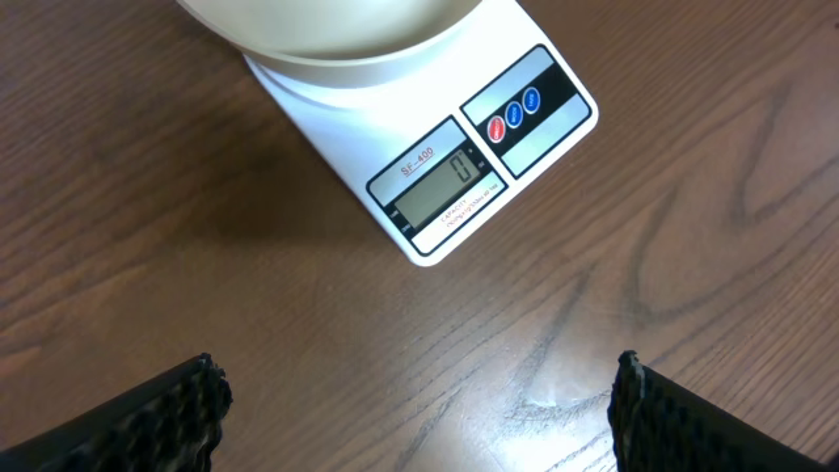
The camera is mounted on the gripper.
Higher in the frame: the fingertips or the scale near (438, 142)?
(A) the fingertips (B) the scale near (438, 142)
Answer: B
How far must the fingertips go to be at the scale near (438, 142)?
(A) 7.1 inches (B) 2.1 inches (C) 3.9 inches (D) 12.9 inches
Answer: A
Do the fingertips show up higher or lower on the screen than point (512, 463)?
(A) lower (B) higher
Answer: B
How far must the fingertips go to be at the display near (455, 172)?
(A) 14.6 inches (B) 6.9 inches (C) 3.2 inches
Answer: B
